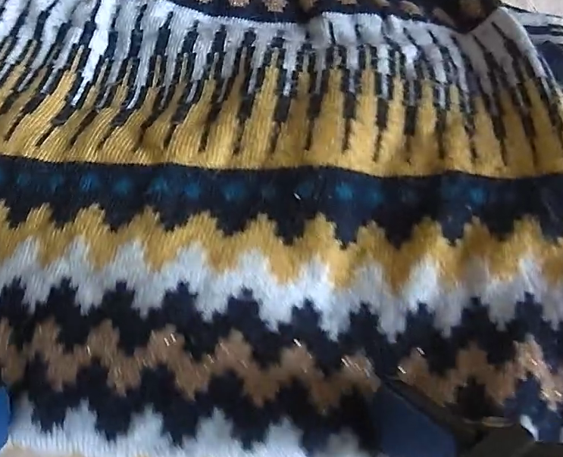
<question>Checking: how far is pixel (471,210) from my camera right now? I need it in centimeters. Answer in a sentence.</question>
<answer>The z-distance from the camera to pixel (471,210) is 17.9 centimeters.</answer>
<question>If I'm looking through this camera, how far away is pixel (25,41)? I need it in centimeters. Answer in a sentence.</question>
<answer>In this image, the depth of pixel (25,41) is roughly 21.2 centimeters.</answer>
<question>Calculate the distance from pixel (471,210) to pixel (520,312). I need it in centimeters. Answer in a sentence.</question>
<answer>A straight line from pixel (471,210) to pixel (520,312) would be 3.7 centimeters long.</answer>
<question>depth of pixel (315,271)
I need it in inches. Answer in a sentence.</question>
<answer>Pixel (315,271) lies at roughly 6.6 inches from the camera.</answer>
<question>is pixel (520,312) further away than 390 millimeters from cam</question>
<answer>no</answer>
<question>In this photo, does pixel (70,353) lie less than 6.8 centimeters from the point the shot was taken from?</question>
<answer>no</answer>
